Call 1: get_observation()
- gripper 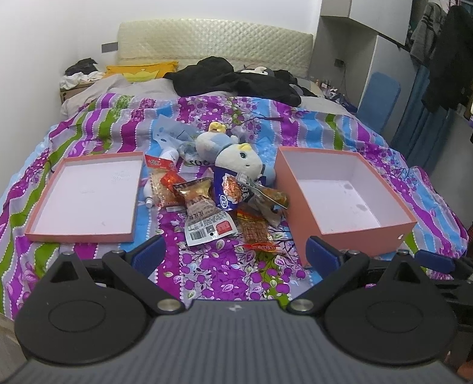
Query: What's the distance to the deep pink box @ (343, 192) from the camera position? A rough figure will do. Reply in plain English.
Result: 27 inches.
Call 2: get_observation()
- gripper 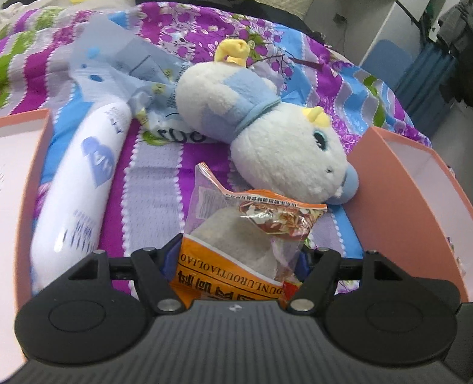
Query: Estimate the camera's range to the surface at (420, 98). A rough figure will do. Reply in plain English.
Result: Around 60 inches.
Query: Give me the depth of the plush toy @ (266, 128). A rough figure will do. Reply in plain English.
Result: About 8 inches from the camera.
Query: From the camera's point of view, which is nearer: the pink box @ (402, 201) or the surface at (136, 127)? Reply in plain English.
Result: It's the pink box @ (402, 201).
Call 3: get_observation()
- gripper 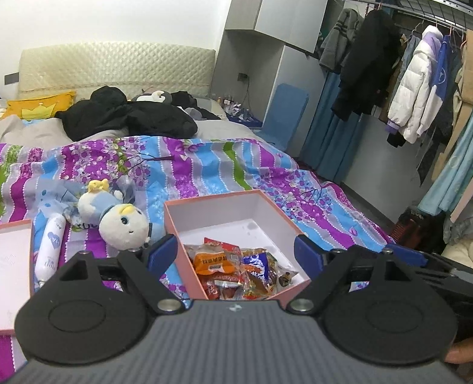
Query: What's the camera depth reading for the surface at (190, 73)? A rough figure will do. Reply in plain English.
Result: I'd say 72 inches.
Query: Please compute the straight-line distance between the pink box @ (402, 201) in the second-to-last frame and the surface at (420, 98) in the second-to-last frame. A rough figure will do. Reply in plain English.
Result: ~90 inches
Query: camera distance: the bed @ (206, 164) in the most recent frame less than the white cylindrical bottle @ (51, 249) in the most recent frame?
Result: no
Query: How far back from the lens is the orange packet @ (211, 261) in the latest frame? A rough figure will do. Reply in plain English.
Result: About 19 inches from the camera.
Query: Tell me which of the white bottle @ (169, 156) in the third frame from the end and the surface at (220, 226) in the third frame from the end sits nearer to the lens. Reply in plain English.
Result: The surface at (220, 226) in the third frame from the end, by the look of it.
